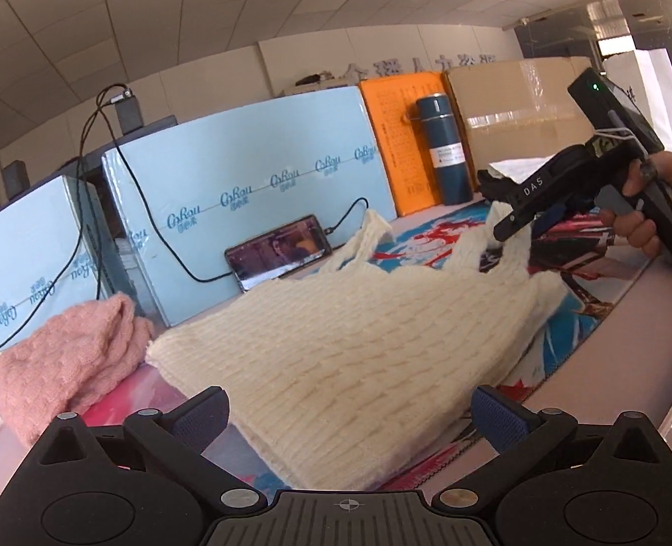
**What is the Euclidean distance between the worktop at 615,334 and the spot at 119,73 (millimeters)? Roughly is fine.**
4360 millimeters

**how far away is the printed mat at 585,304 from the camera in this shot
(Unit: millimeters) Roughly is fine.**
224 millimeters

**Quick one: how much further out is the spot at 336,77 than the spot at 199,412 (millimeters)? Roughly is fine.**
4027 millimeters

**More than 90 millimeters between the camera and the worktop at 615,334? Reply YES or NO.**
YES

